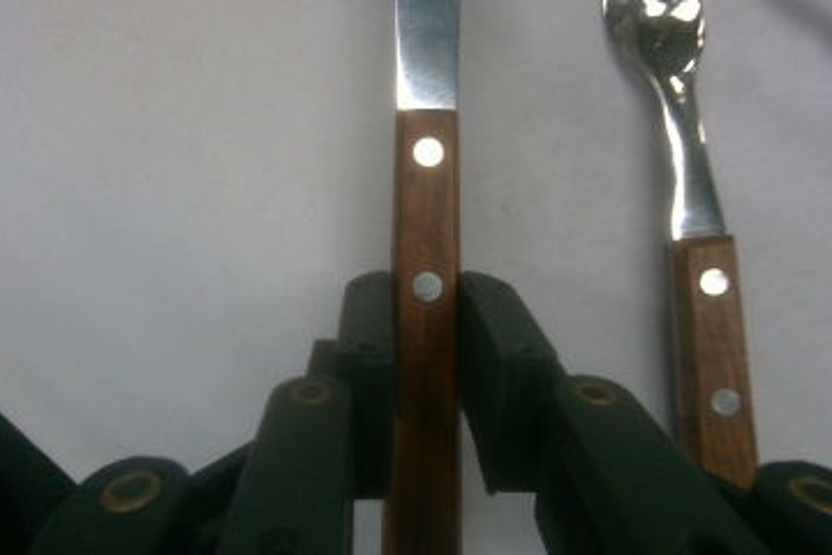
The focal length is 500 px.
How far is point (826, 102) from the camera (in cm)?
12.5
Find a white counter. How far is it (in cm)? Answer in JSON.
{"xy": [121, 174], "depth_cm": 13.6}
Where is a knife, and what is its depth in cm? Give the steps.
Location: (424, 267)
Edges: (394, 277), (458, 277)
Apparent size = 458 - 394 = 64 px
True size ≈ 1.1 cm
Distance = focal length × true size / apparent size = 500 × 1.1 / 64 = 8.6 cm
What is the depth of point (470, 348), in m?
0.082
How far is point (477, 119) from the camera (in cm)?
13.1
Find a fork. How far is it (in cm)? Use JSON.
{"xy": [699, 267], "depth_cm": 11.4}
